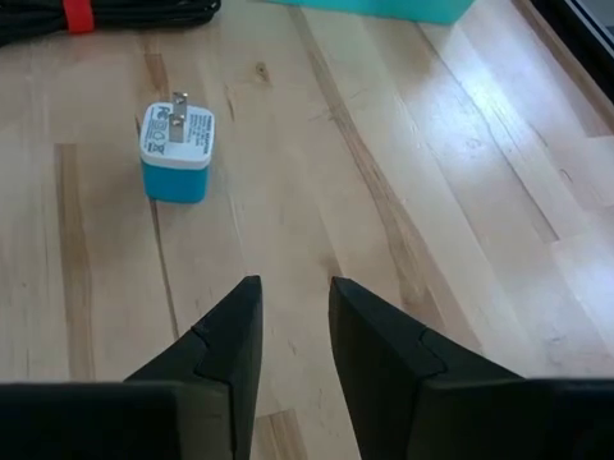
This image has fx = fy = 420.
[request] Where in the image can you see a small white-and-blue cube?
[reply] (177,152)
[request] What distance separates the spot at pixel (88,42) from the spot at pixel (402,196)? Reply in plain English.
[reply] It's about 214 mm.
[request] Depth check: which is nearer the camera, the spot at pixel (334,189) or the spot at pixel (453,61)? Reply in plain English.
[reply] Closer: the spot at pixel (334,189)
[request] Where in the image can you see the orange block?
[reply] I can't answer that: there isn't an orange block in the photo.
